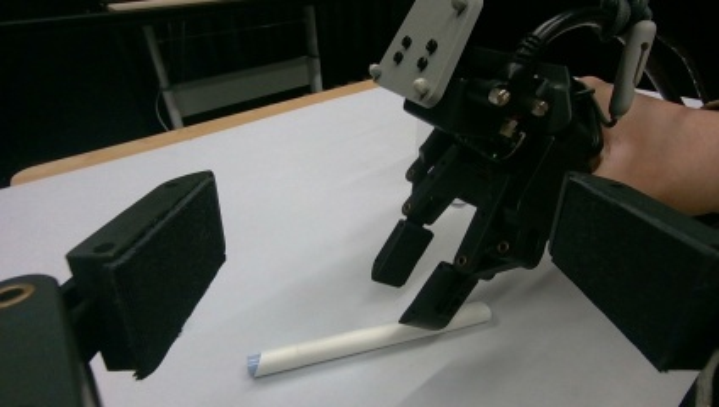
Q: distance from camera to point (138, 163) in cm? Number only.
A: 43.4
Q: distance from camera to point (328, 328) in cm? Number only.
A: 23.3
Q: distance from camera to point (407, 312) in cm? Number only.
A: 18.7
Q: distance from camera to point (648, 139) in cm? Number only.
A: 17.6
